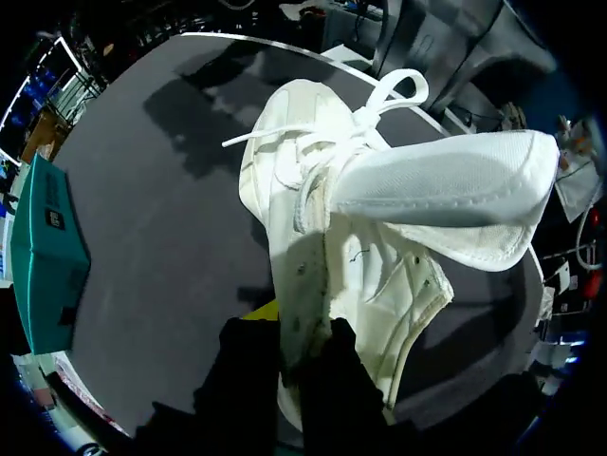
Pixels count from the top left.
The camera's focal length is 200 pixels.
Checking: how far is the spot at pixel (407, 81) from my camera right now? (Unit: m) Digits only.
0.45
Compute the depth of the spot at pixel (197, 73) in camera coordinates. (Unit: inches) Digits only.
12
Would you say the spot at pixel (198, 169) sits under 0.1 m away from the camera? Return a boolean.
False
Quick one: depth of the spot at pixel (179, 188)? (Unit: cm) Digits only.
25
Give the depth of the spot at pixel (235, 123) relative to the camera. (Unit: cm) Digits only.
27
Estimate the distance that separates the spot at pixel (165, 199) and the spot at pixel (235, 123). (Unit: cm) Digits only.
16
